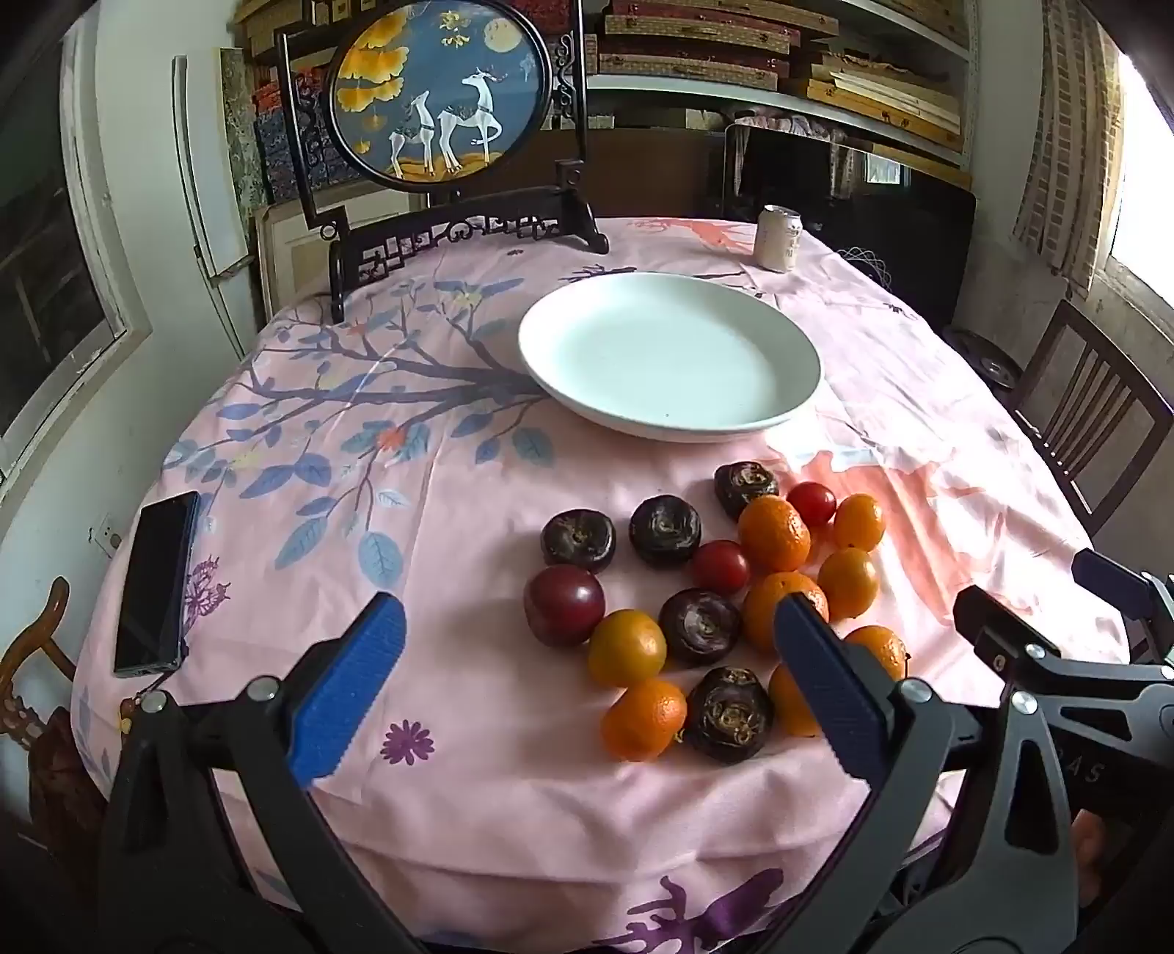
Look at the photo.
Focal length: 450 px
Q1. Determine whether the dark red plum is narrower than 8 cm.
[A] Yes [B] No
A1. [A] Yes

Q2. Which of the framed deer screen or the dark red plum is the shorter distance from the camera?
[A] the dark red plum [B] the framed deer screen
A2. [A] the dark red plum

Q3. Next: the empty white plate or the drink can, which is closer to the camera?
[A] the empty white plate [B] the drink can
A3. [A] the empty white plate

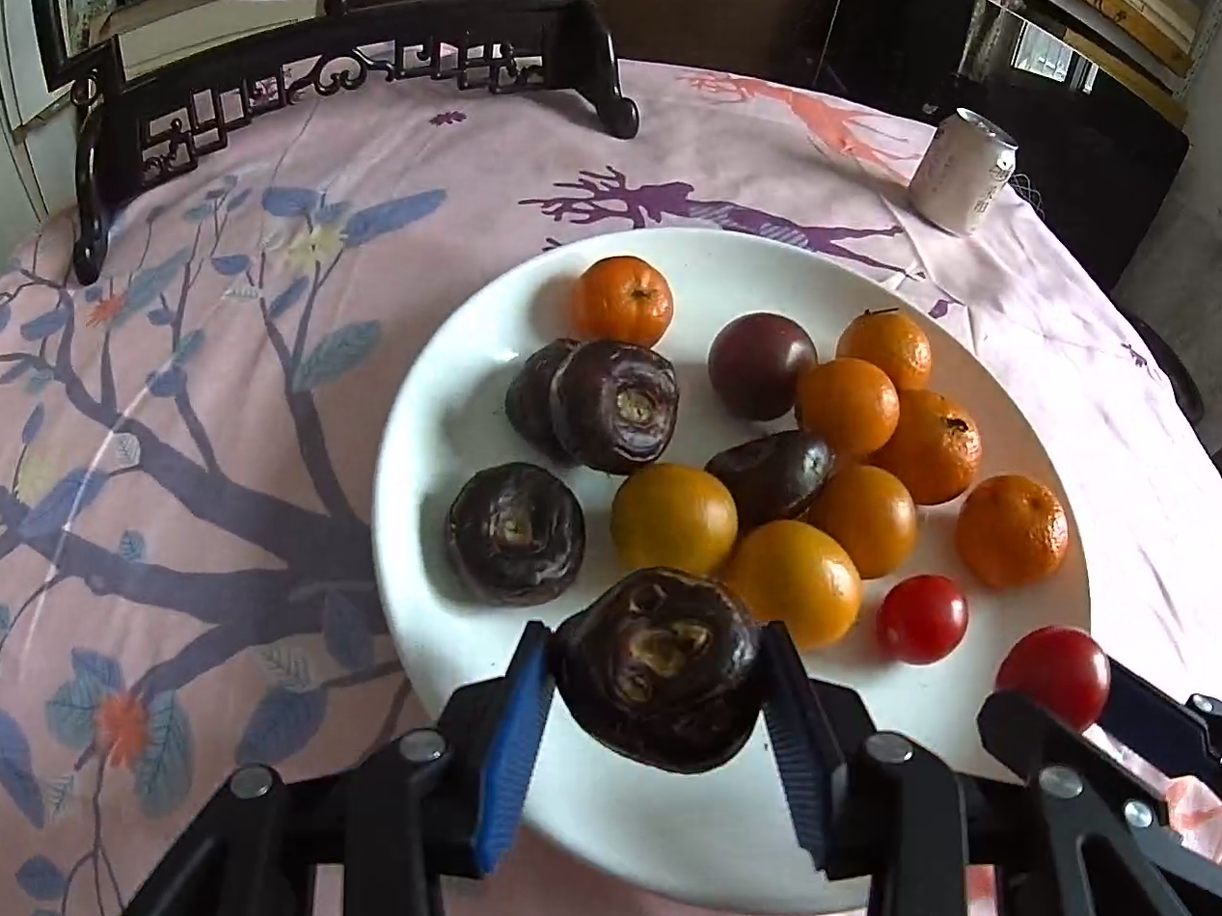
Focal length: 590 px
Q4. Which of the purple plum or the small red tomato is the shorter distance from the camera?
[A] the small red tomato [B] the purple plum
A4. [A] the small red tomato

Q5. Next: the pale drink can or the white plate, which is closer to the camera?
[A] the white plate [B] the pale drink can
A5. [A] the white plate

